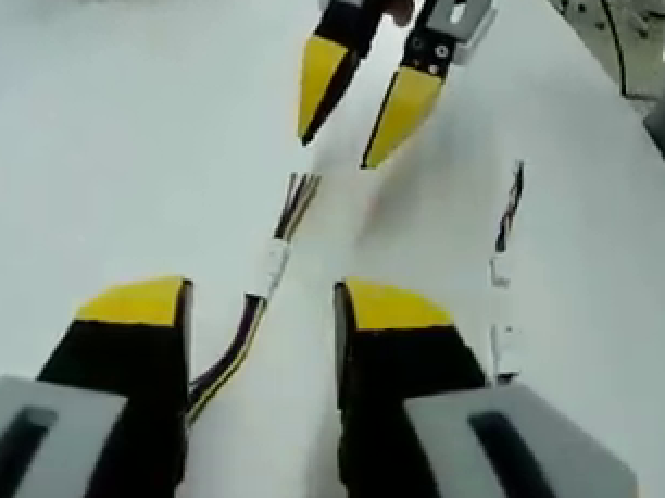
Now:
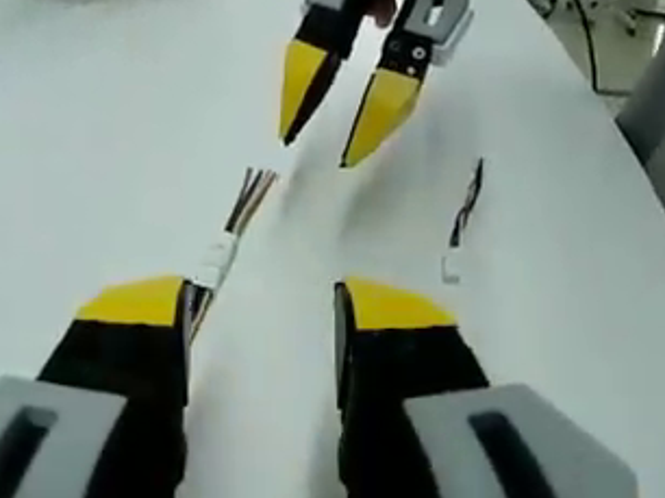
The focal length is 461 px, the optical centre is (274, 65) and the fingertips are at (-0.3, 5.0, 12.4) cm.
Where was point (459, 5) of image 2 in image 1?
[482, 3]
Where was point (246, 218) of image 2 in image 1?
[294, 225]
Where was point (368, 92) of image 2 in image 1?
[390, 90]
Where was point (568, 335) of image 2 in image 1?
[602, 337]
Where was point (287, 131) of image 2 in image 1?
[306, 130]
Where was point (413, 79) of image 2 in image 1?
[435, 78]
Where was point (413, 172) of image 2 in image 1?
[446, 175]
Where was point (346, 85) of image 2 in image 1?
[365, 83]
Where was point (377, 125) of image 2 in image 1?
[398, 124]
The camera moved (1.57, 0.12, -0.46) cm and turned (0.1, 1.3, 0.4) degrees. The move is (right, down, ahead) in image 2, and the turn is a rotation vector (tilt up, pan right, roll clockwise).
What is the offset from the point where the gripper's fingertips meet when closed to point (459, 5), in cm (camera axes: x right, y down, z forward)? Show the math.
Same point in image 1: (482, 3)
Lens distortion: too large to triangulate
Depth by eye ≈ 21.1 cm
Right of the camera ≈ 9.1 cm
Down from the camera ≈ -2.9 cm
Offset = (right, down, depth) - fingertips = (9.1, -2.9, 21.1) - (-0.3, 5.0, 12.4) = (9.4, -7.9, 8.7) cm
Would the fingertips close on that exact spot? no
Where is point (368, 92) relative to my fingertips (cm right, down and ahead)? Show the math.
Same point in image 1: (390, 90)
Lens distortion: too large to triangulate
Depth by eye ≈ 20.7 cm
Right of the camera = (x - centre x) × depth / focal length = (368 - 274) × 20.7 / 461 = 4.2 cm
Down from the camera = (y - centre y) × depth / focal length = (92 - 65) × 20.7 / 461 = 1.2 cm
Offset = (right, down, depth) - fingertips = (4.2, 1.2, 20.7) - (-0.3, 5.0, 12.4) = (4.5, -3.8, 8.3) cm
Would the fingertips close on that exact spot? no
